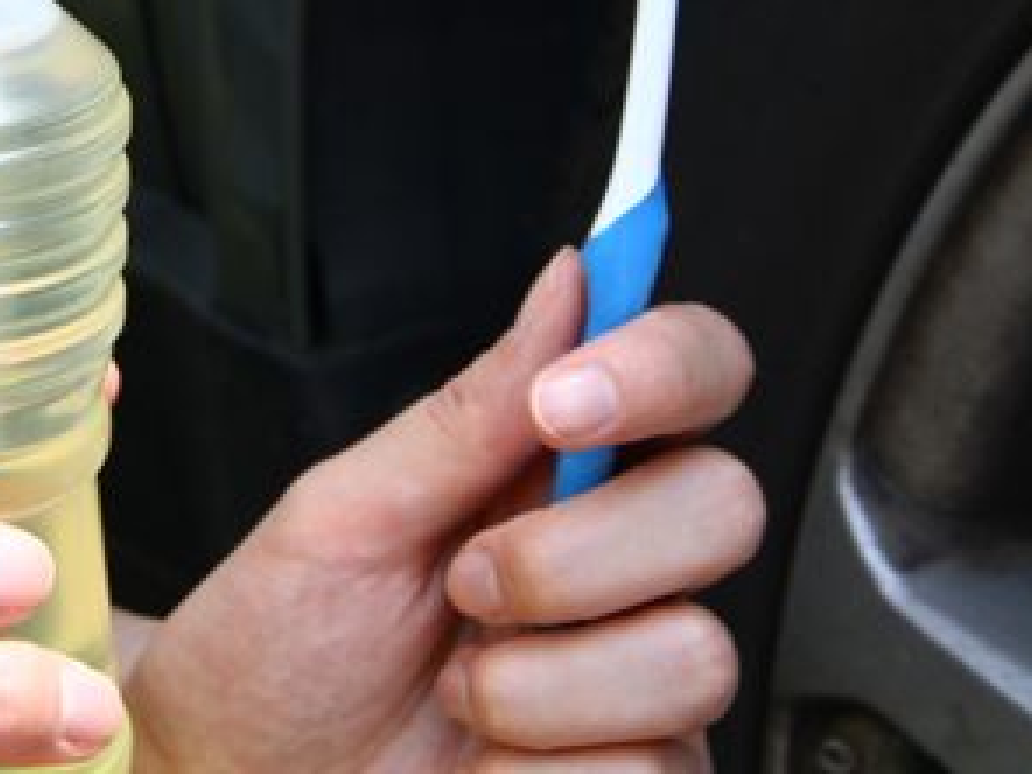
The blue toothbrush handle or pixel (x=246, y=159), which one's closer? Tell me briefly. Answer: Should be the blue toothbrush handle.
Determine whether pixel (x=57, y=397) is positioned at a distance of less than 30 cm from the camera. Answer: No
the depth at pixel (x=414, y=281)? Tell me briefly. Answer: Estimated at 65.0 cm.
From this vantage point, how far off is pixel (x=351, y=187)? Tell me briefly. Answer: Somewhere near 63.1 cm.
